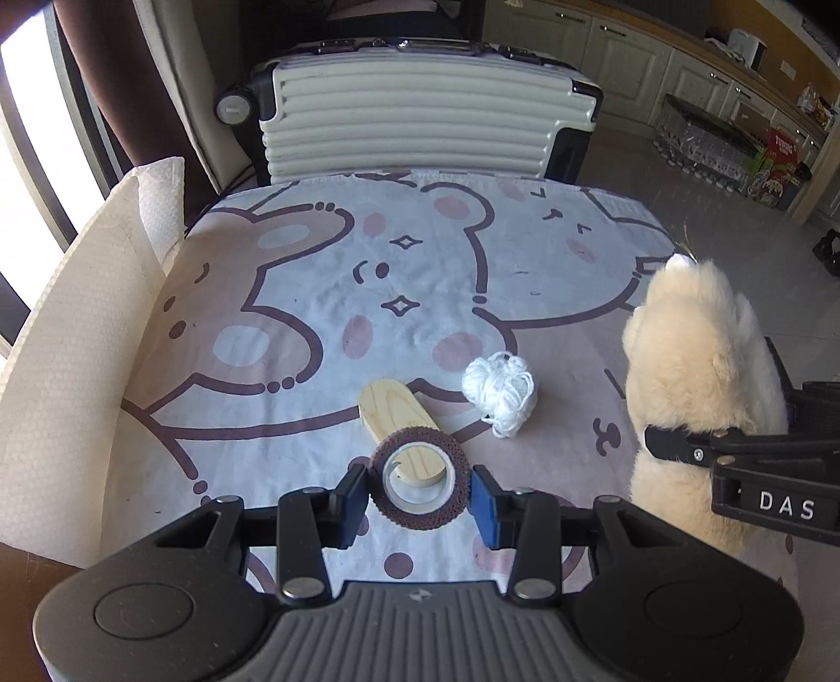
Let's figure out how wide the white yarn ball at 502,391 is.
The white yarn ball at 502,391 has a width of 5.4 centimetres.
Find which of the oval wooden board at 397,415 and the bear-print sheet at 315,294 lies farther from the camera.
In this photo, of the oval wooden board at 397,415 and the bear-print sheet at 315,294, the more distant one is the bear-print sheet.
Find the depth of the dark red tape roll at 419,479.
Looking through the camera, the dark red tape roll at 419,479 is about 14.9 centimetres away.
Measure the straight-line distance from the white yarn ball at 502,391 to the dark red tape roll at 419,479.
As the crow flies, the white yarn ball at 502,391 to the dark red tape roll at 419,479 is 16.8 centimetres.
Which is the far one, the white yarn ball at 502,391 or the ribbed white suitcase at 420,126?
When the white yarn ball at 502,391 and the ribbed white suitcase at 420,126 are compared by camera distance, the farther is the ribbed white suitcase.
